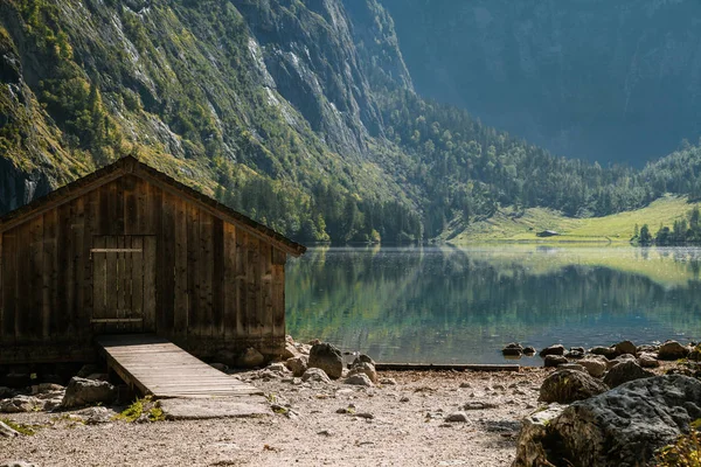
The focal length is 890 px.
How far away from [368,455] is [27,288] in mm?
12445

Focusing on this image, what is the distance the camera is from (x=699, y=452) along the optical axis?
21.3 feet

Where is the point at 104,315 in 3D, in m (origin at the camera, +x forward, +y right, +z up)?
(21.36, -5.88, -1.97)

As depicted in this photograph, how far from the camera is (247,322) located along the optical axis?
73.1 ft

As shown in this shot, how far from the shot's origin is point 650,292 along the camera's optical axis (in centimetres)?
6769

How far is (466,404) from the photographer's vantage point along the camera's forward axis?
16.2 meters

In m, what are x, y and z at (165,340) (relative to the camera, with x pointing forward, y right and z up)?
(20.78, -4.31, -2.49)

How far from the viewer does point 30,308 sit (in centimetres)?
2067

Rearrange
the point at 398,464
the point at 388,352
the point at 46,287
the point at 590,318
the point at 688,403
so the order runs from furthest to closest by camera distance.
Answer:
the point at 590,318 > the point at 388,352 > the point at 46,287 > the point at 398,464 > the point at 688,403

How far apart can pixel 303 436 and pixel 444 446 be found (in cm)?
195

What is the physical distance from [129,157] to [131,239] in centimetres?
200

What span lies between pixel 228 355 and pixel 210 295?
60.3 inches

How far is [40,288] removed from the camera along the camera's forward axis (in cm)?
2075

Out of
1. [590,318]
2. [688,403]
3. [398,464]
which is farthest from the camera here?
[590,318]

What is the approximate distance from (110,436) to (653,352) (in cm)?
2357

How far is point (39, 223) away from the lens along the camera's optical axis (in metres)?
20.8

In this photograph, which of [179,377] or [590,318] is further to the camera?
[590,318]

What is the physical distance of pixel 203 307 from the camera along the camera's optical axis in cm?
2206

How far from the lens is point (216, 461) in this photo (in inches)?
410

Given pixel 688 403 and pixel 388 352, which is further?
pixel 388 352

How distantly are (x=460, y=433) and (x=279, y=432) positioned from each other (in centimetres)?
261

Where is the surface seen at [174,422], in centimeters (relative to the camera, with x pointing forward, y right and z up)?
(1296, -255, -274)

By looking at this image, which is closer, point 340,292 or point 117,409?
point 117,409
